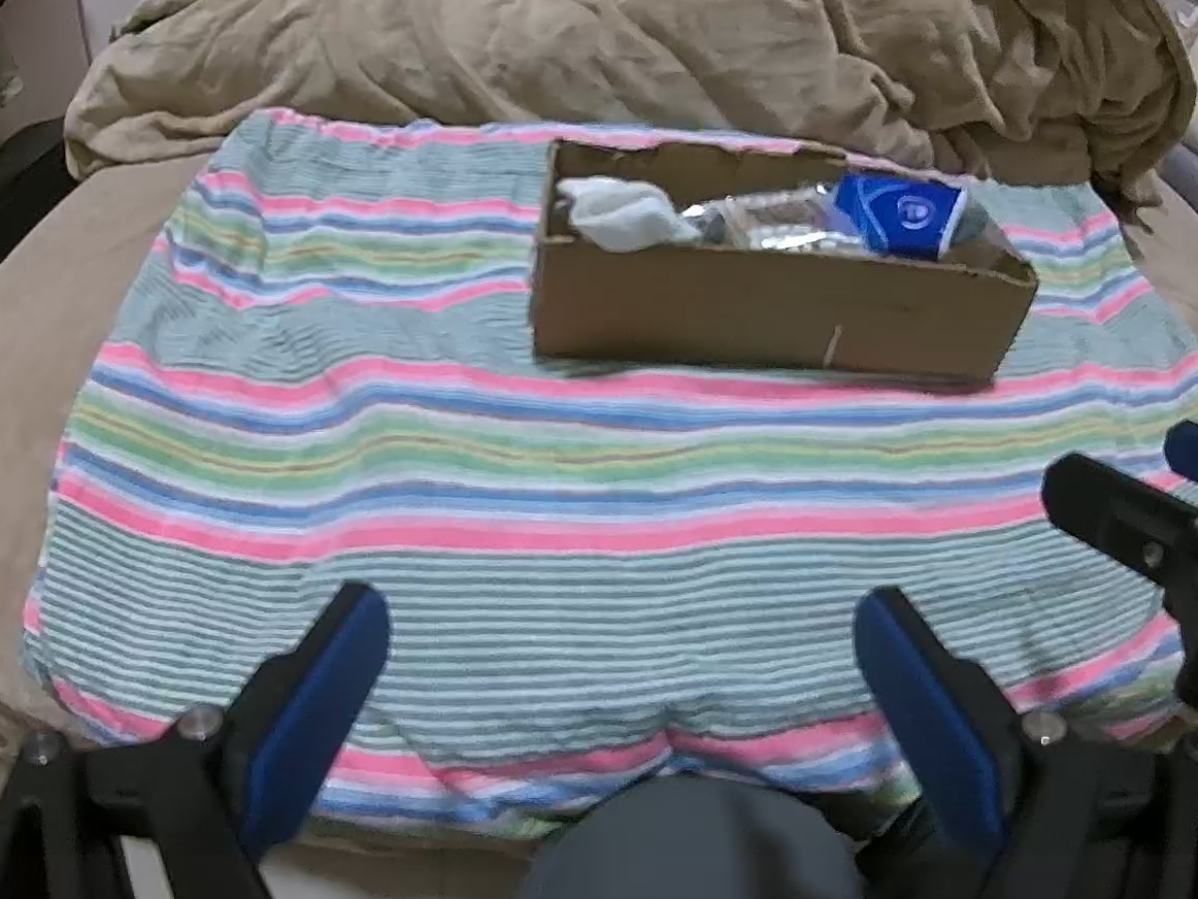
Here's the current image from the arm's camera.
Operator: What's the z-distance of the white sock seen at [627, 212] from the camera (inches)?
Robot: Roughly 9.3 in from the viewpoint.
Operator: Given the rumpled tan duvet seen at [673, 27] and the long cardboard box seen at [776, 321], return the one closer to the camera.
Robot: The long cardboard box is closer.
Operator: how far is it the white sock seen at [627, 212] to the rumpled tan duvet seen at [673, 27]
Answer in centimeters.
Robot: Somewhere around 32.8 cm.
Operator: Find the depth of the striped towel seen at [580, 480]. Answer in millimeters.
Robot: Somewhere near 253 mm.
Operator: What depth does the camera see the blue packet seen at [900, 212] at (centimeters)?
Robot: Looks like 28.4 cm.
